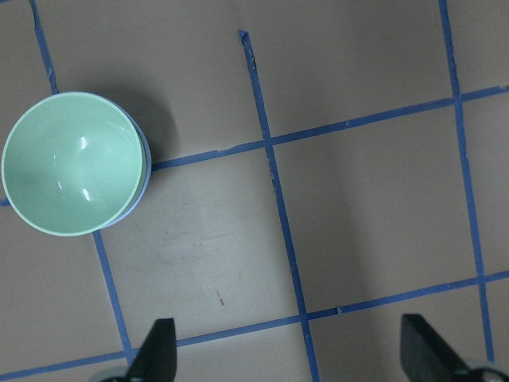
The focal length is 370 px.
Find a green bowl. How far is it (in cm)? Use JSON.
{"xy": [75, 171], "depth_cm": 44.8}
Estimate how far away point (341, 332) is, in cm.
49.7
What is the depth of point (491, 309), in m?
0.493
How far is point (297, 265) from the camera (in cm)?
48.3
